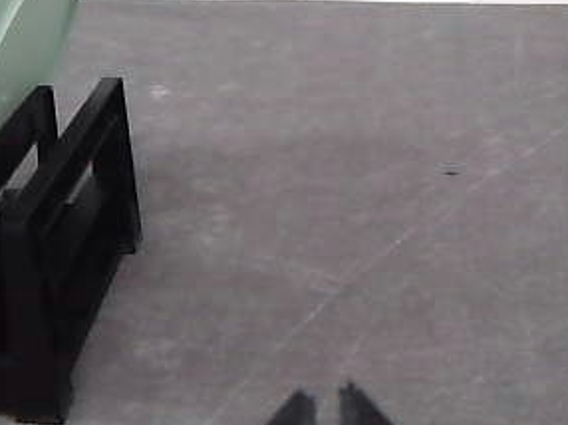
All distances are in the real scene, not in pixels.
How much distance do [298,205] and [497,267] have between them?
0.101 m

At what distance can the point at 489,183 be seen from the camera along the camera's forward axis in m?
0.446

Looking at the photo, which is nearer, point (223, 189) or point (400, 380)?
point (400, 380)

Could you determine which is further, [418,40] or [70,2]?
[418,40]

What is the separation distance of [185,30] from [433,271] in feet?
1.094

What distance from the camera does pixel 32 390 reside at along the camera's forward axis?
0.303 metres

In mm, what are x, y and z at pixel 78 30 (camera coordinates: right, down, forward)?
(-145, -129, 645)

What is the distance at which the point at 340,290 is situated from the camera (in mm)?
370

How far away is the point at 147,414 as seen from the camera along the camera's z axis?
0.310m

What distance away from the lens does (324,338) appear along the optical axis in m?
0.343

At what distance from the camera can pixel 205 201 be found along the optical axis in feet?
1.425

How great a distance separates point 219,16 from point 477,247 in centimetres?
34.4

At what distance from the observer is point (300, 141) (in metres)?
0.490

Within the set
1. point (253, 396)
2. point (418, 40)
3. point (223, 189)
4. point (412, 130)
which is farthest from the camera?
point (418, 40)

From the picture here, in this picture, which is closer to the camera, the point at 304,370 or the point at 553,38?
the point at 304,370

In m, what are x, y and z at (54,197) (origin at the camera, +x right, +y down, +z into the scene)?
(-0.074, -0.005, 0.294)

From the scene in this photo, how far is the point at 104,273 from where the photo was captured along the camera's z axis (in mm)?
367

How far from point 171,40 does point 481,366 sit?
1.244 feet

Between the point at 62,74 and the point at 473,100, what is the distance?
25.8 cm

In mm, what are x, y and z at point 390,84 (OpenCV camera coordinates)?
(67, -80, 558)

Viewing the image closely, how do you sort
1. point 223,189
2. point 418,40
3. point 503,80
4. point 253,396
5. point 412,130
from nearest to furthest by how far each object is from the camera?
point 253,396 < point 223,189 < point 412,130 < point 503,80 < point 418,40

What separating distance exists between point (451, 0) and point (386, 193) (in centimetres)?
32.1

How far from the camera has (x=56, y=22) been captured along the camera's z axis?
1.071 feet
